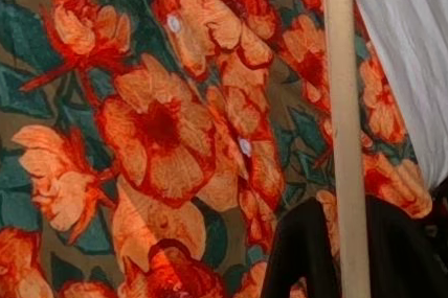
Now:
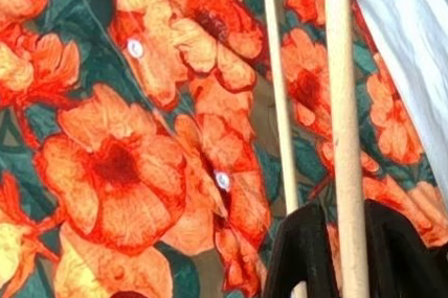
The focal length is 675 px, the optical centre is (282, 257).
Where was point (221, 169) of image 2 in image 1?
[243, 137]
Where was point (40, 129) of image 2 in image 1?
[99, 90]
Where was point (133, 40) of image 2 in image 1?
[171, 16]
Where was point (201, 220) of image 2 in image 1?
[228, 180]
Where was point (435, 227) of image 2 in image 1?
[418, 200]
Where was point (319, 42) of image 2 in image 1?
[321, 28]
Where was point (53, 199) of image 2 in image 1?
[111, 152]
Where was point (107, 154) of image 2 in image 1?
[153, 116]
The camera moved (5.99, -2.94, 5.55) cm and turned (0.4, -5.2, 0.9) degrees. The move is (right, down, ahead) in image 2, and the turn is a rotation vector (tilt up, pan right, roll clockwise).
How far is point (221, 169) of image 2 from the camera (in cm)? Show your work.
Same point in image 1: (243, 137)
Lens distortion: small
Corrected for the turn = (243, 137) rotated by (-0.4, 5.2, -0.9) degrees = (302, 142)
Parallax in x = 302 - 221 = 81 px
Pixels from centre = 302 - 282 = 20 px
Depth = (focal length × move right - pixels from centre × move ahead) / parallax = (675 × 5.99 - 20 × 5.55) / 81 = (4043.25 - 111) / 81 = 3932.25 / 81 = 48.5 cm
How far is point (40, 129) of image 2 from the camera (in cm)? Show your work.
Same point in image 1: (99, 90)
Lens distortion: small
Corrected for the turn = (99, 90) rotated by (-0.4, 5.2, -0.9) degrees = (161, 101)
Parallax in x = 161 - 40 = 121 px
Pixels from centre = 161 - 282 = -121 px
Depth = (focal length × move right - pixels from centre × move ahead) / parallax = (675 × 5.99 - (-121) × 5.55) / 121 = (4043.25 - (-671.55)) / 121 = 4714.8 / 121 = 39.0 cm
